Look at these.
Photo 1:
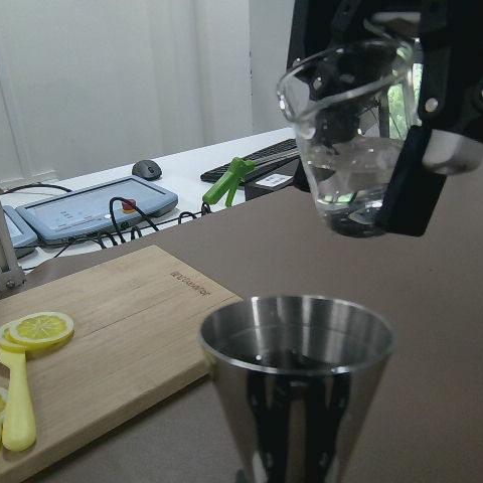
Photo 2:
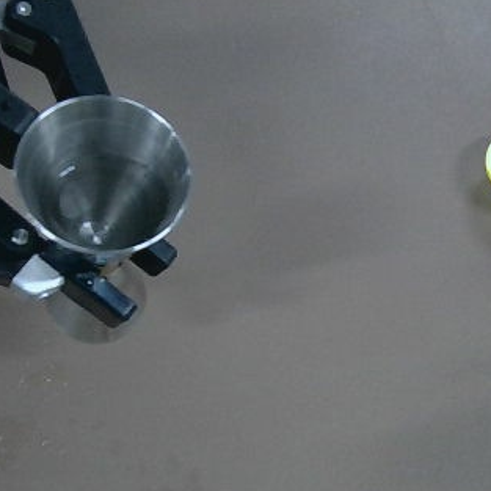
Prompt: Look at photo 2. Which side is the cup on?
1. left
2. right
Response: 1

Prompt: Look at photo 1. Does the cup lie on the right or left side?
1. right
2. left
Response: 1

